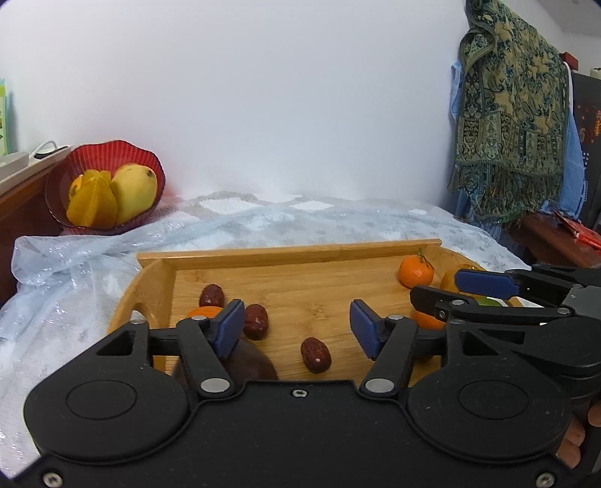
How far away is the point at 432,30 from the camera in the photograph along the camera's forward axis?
1.647ft

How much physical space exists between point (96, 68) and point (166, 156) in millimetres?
268

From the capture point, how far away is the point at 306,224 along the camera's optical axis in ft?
1.435

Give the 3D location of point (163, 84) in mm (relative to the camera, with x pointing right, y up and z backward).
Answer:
(-270, 302, -450)

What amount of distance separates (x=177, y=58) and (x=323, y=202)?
432 millimetres

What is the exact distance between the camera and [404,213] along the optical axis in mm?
531

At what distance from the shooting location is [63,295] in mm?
218

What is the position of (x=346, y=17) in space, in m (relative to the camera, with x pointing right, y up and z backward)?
(0.101, 0.472, -0.462)

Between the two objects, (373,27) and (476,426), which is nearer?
(476,426)

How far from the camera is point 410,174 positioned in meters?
0.685

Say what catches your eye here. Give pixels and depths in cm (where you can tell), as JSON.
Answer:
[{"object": "mango", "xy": [134, 193], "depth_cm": 35.4}, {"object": "orange fruit", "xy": [203, 311]}, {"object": "starfruit", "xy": [92, 203], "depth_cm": 30.2}, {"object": "red bowl", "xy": [150, 161]}, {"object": "wooden tray", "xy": [293, 253], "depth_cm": 30.4}]

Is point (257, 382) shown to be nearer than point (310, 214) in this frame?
Yes

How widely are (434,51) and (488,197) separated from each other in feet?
1.283

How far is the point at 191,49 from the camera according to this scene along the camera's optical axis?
431 millimetres

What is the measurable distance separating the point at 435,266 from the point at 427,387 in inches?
11.96

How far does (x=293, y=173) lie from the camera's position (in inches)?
24.15

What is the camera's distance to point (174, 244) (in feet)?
1.095

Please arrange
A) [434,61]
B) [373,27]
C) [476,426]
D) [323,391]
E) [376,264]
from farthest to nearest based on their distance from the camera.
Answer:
1. [434,61]
2. [373,27]
3. [376,264]
4. [323,391]
5. [476,426]
